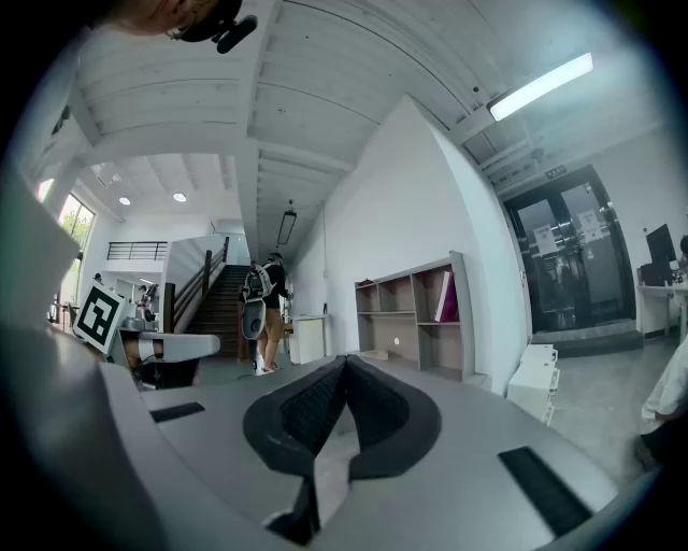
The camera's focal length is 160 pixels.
The range from the camera to the magenta book at pixel (444, 296) is 0.67 m.
The spot at pixel (400, 189) appears at a camera distance of 1.12 m.
The spot at pixel (228, 163) sits 2.38 m from the camera.
From where the picture was taken, the spot at pixel (407, 299) is about 1.05 m away.
